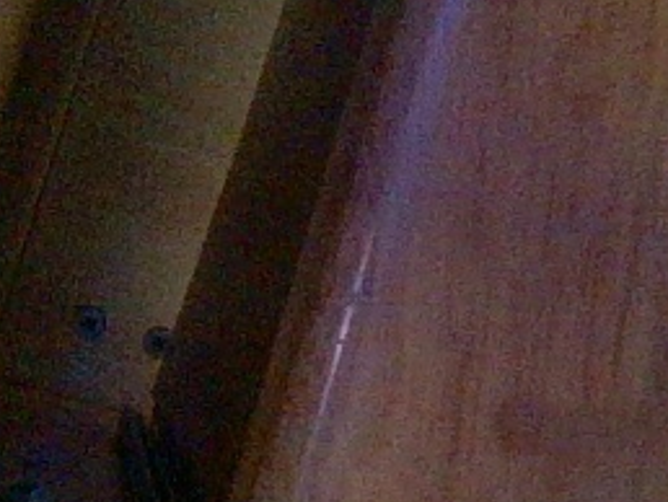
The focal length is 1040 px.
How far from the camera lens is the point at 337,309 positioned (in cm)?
10.1

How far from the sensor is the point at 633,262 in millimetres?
101

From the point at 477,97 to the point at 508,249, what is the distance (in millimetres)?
15

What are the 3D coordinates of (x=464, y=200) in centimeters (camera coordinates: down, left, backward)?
(-0.5, -1.3, -10.2)

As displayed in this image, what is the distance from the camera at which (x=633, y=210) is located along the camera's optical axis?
3.99 inches

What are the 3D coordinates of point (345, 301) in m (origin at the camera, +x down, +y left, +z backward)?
(0.005, -0.001, -0.101)

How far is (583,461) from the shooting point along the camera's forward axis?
99mm

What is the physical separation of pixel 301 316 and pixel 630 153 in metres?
0.038

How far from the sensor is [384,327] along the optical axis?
101mm

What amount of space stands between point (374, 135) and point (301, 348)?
0.075 feet

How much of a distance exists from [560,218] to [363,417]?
2.7cm

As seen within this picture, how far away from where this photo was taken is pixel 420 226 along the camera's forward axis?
0.333 ft

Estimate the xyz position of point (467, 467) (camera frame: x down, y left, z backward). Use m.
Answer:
(0.021, -0.013, -0.100)

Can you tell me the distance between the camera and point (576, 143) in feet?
0.334

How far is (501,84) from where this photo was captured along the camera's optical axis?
0.102 meters

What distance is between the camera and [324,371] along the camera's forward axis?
0.101 meters
